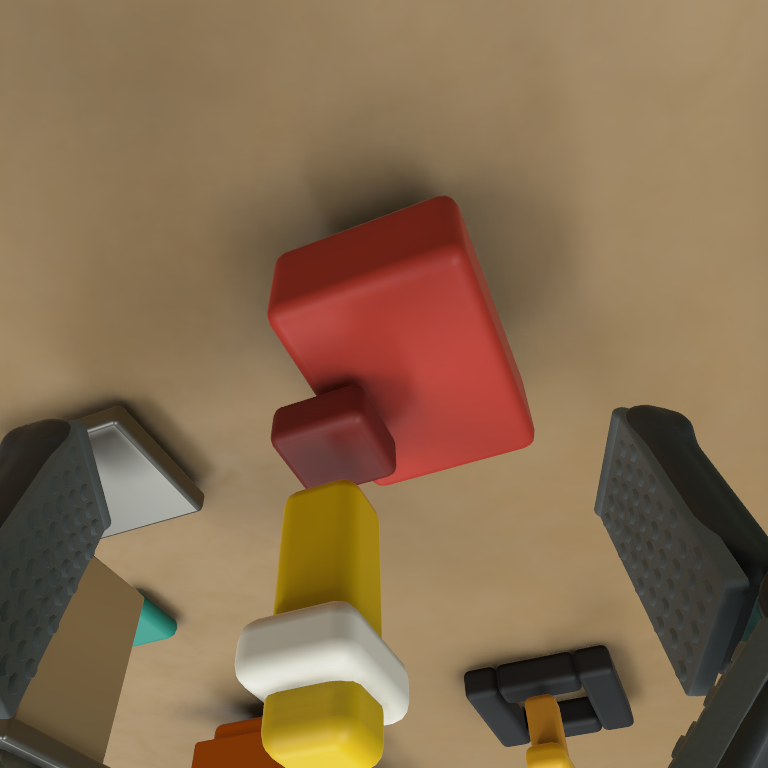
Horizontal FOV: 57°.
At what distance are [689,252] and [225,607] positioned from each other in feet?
1.164

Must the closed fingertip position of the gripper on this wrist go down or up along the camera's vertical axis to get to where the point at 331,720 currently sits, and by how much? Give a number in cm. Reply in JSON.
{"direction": "down", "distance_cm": 6.3}

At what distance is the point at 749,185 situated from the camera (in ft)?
0.870

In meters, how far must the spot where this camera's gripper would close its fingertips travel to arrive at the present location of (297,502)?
0.086

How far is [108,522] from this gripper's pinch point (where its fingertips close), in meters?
0.049

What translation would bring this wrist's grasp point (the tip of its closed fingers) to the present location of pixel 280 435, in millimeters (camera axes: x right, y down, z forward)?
(-29, 2, 100)

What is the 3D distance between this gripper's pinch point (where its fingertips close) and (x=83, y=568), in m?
0.052

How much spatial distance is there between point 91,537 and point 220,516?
10.79 inches

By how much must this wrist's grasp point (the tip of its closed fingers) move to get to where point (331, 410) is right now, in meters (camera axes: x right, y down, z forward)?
(-0.011, -0.007, 0.098)

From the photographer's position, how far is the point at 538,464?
373 mm

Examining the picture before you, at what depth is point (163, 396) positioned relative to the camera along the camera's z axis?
0.333 metres

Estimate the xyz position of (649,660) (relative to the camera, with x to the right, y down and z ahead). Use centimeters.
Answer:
(20.1, 20.9, 53.1)

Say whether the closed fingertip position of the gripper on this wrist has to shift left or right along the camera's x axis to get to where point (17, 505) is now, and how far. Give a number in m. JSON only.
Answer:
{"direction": "left", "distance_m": 0.050}

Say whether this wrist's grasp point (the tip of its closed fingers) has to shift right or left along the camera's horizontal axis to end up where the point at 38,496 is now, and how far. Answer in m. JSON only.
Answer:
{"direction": "left", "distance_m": 0.048}

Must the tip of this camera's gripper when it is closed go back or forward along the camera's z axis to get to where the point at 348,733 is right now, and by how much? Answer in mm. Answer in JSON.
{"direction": "forward", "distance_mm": 28}

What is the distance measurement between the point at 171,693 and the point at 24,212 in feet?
1.385

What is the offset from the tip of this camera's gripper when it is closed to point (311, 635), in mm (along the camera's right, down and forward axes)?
(-12, 46, 35)

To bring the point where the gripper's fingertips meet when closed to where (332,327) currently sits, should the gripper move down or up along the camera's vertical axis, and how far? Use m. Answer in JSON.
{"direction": "up", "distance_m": 0.034}

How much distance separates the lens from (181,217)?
269 mm

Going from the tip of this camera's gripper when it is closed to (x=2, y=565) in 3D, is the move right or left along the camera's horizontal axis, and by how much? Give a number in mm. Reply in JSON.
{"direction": "left", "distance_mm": 48}
